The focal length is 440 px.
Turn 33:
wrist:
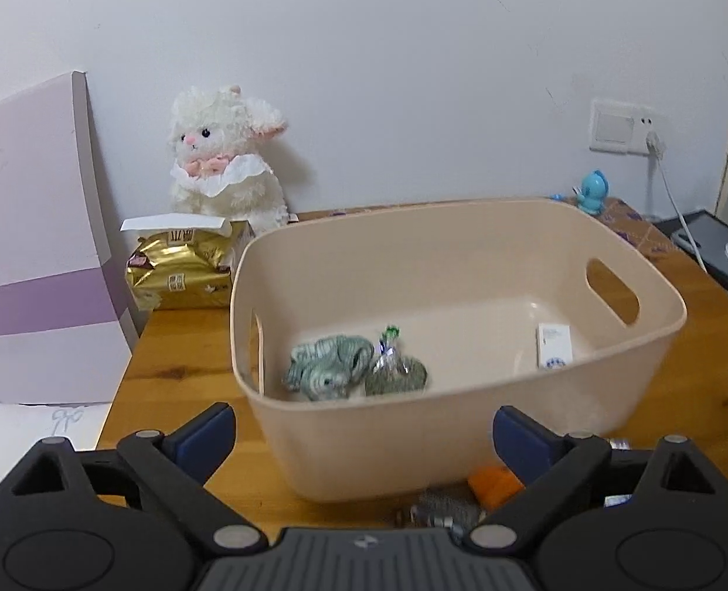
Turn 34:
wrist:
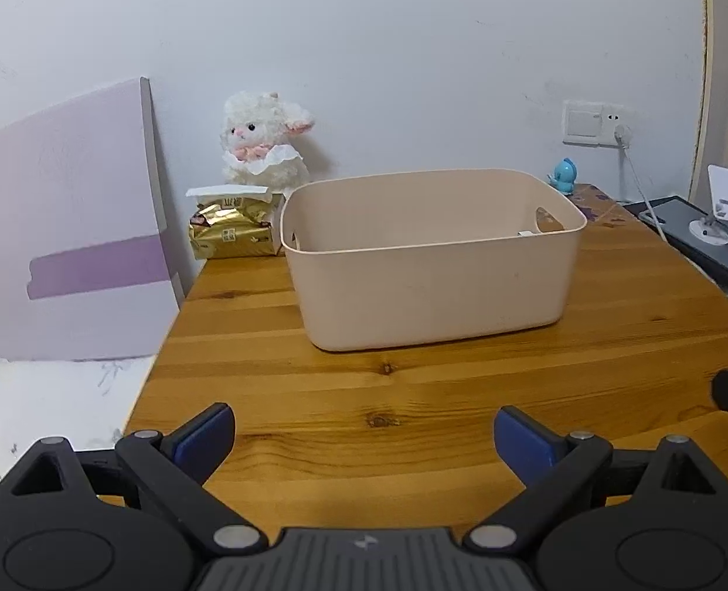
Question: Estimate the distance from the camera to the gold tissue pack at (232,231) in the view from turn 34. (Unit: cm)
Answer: around 62.4 cm

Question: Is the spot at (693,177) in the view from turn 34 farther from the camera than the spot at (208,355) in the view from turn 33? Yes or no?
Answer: yes

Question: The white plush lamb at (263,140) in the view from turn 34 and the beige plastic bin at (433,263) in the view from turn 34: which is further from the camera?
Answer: the white plush lamb

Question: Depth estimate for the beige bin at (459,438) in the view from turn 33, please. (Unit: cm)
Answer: around 23.3 cm

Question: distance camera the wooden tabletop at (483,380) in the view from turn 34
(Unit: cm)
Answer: around 39.3 cm

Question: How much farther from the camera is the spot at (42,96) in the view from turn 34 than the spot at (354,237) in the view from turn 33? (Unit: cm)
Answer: 28.0 cm

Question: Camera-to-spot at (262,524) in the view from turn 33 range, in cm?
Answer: around 26.8 cm

